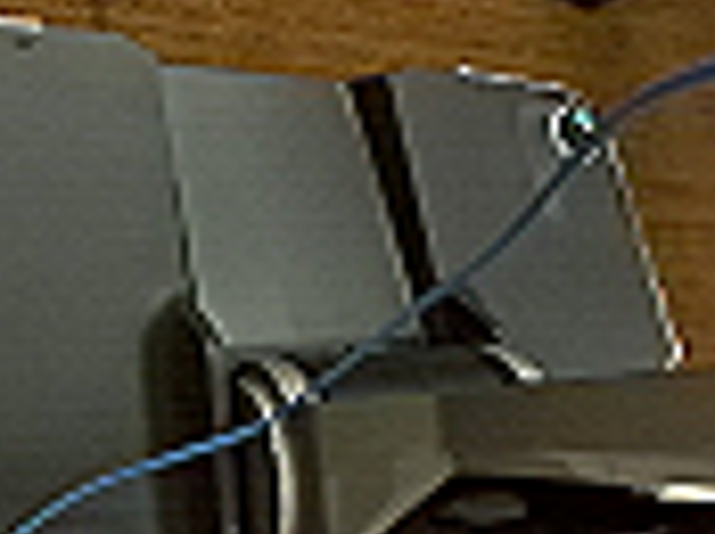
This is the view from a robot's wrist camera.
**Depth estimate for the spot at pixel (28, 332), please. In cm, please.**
About 41 cm

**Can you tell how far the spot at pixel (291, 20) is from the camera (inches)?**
About 33 in

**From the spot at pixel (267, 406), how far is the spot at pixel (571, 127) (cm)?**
About 43 cm

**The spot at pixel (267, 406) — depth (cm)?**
About 39 cm

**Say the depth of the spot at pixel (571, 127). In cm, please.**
About 69 cm

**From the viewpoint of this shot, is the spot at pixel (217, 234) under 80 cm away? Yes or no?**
Yes

